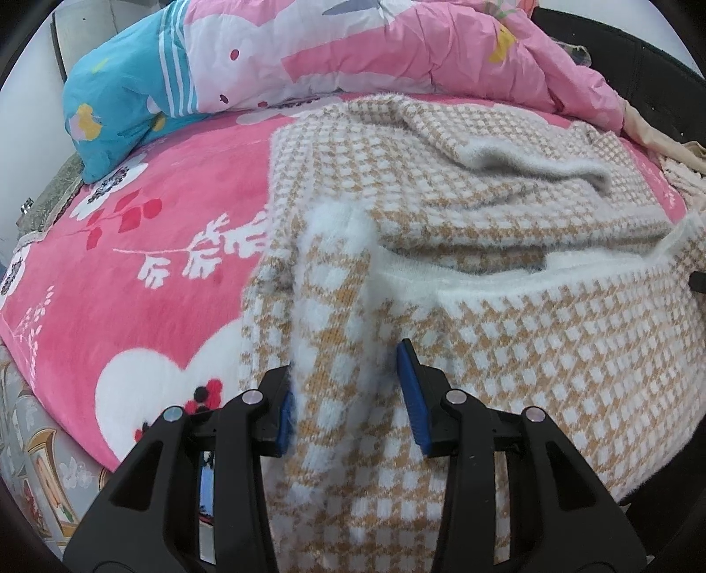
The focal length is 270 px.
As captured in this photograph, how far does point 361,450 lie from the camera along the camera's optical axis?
0.313ft

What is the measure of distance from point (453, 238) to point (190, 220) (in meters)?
0.226

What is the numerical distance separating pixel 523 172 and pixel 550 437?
0.183 m

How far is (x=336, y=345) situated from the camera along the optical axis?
0.081 meters

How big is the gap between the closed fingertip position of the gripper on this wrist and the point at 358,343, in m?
0.048

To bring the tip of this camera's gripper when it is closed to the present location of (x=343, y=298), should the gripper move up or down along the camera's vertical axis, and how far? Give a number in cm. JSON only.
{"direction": "up", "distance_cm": 2.9}

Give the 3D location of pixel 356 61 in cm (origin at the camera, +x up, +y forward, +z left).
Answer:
(35.5, 33.1, -0.3)

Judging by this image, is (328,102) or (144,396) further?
(328,102)

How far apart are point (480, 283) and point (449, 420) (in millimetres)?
81

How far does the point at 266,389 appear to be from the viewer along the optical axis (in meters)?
0.081

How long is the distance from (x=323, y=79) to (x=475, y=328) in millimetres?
466

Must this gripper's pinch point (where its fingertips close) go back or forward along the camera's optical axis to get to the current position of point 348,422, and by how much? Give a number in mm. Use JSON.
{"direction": "back", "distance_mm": 49}

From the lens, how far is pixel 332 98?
398mm

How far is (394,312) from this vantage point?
125 mm

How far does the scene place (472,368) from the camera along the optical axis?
4.23 inches

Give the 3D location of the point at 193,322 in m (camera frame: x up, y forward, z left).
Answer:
(-0.027, 0.152, 0.104)

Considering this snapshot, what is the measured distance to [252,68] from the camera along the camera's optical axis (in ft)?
1.053

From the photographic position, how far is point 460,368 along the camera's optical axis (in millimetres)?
109

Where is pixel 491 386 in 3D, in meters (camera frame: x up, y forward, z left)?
(-0.047, 0.102, -0.060)

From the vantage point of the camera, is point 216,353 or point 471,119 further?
point 471,119

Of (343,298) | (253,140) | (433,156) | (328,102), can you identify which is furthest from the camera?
(328,102)

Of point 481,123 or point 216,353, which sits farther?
point 481,123

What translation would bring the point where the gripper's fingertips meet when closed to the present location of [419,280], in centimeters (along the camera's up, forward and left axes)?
(3.5, 0.1, -3.2)

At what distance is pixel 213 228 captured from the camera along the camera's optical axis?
0.206 metres

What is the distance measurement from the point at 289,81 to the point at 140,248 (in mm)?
367

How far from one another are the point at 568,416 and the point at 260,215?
243 mm

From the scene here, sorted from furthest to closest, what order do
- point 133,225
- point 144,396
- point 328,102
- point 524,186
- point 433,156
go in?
point 328,102 → point 133,225 → point 433,156 → point 524,186 → point 144,396
